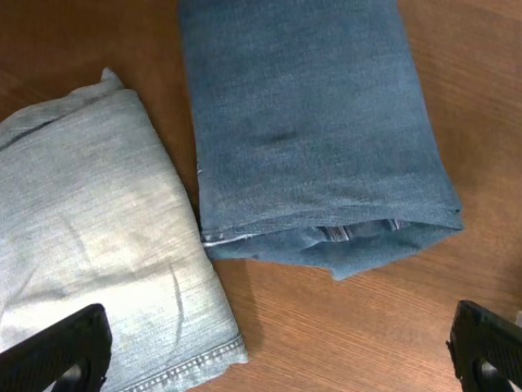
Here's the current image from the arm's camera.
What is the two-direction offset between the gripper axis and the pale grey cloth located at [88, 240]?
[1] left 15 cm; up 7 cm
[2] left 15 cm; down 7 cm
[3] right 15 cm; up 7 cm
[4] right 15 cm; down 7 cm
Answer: 2
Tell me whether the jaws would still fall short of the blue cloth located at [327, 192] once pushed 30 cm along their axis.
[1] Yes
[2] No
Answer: 2
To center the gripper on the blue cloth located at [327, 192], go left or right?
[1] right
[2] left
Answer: 1
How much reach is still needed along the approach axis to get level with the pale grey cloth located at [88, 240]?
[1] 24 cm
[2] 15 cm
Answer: 2
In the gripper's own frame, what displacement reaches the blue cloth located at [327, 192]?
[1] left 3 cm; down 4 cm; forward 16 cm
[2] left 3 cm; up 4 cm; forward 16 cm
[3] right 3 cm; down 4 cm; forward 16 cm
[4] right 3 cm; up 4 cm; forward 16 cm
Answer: 3
